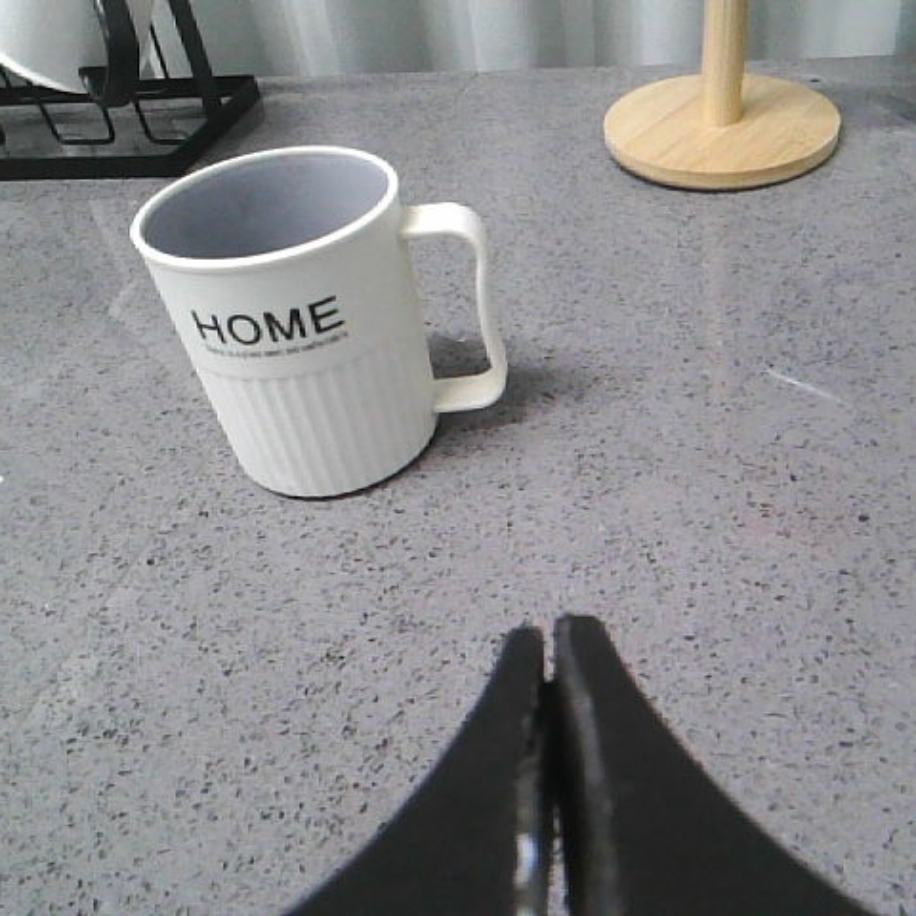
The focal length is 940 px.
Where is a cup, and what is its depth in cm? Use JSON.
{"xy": [350, 390], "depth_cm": 30.4}
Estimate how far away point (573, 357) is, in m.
0.382
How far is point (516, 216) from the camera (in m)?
0.483
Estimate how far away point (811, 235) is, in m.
0.439
